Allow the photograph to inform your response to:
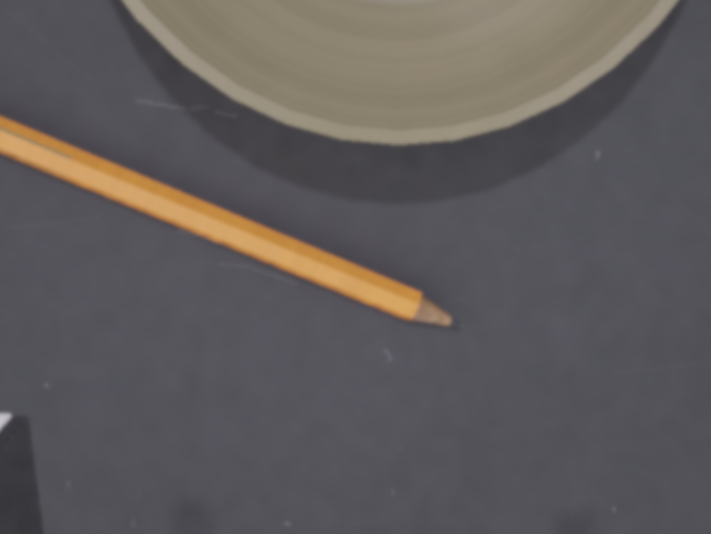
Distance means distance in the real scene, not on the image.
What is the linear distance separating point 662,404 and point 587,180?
7.2 cm

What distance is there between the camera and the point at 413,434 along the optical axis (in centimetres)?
25.1

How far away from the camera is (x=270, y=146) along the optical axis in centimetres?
22.6

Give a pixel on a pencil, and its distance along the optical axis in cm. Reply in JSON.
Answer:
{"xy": [172, 206], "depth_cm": 22.2}

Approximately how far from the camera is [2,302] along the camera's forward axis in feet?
0.782

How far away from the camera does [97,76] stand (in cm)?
22.1

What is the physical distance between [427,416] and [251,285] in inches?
2.48

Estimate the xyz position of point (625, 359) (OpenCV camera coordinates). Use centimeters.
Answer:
(7.7, 2.6, 24.4)

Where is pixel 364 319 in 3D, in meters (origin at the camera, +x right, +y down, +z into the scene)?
(0.003, 0.015, 0.240)

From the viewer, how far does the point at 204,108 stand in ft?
0.732

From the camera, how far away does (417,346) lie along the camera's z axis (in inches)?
9.56

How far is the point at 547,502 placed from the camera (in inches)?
10.18

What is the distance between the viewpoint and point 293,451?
0.253 m
